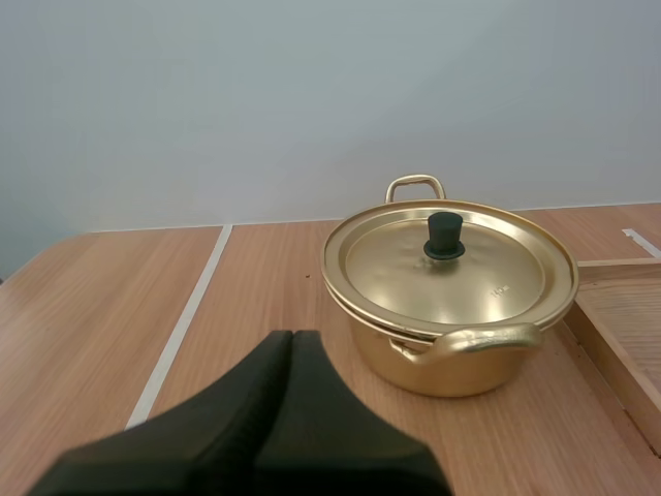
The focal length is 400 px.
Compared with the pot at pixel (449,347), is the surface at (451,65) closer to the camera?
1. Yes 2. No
2. No

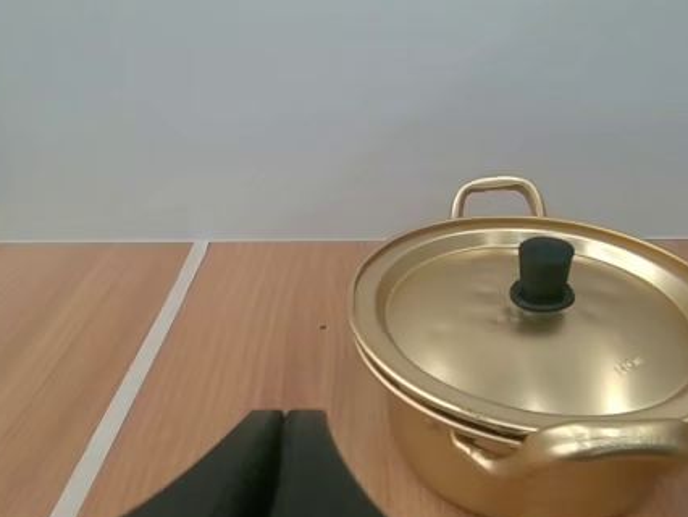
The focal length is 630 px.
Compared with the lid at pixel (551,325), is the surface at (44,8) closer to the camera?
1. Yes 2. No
2. No

